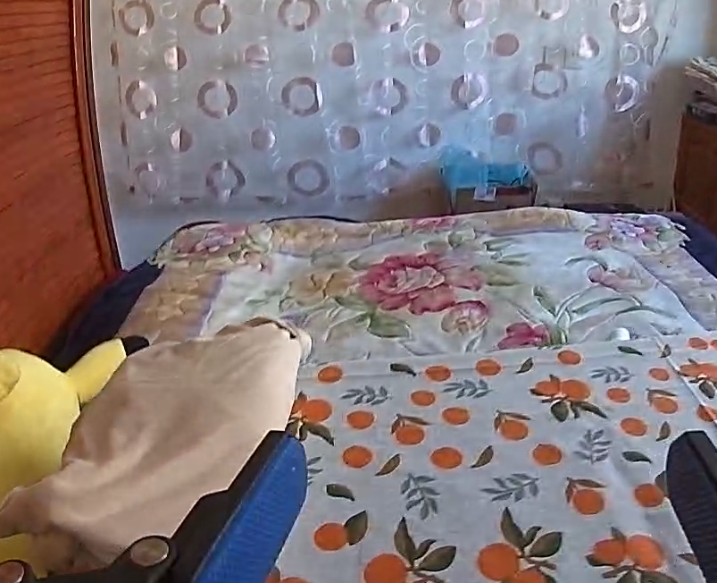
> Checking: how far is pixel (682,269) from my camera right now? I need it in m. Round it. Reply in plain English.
Seen from the camera, pixel (682,269) lies at a depth of 1.12 meters.
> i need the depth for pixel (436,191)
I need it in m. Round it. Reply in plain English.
The camera sees pixel (436,191) at a depth of 2.06 meters.
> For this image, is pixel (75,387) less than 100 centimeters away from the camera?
yes
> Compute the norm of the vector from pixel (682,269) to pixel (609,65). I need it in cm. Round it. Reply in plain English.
The real-world distance between pixel (682,269) and pixel (609,65) is approximately 107 centimeters.
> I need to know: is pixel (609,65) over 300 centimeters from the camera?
no
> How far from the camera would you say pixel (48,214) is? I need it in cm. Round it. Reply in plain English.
The z-distance from the camera to pixel (48,214) is 94 centimeters.
